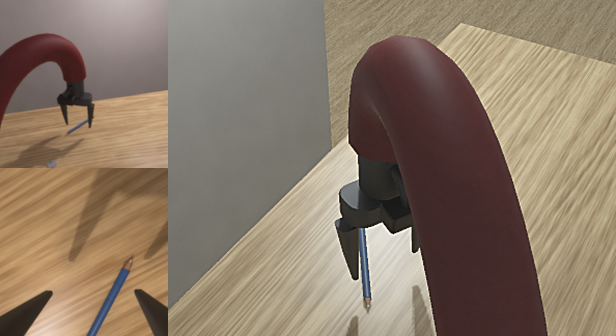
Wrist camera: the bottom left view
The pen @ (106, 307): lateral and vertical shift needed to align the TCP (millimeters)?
13 mm right and 28 mm down in the tool frame.
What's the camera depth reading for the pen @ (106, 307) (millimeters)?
About 157 mm from the camera.
